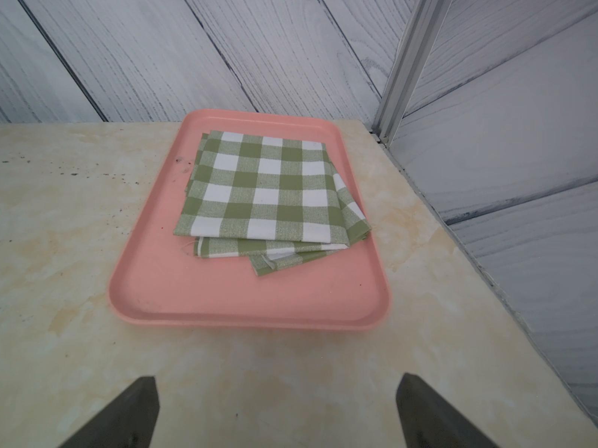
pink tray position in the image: (158, 279)
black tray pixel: not in view
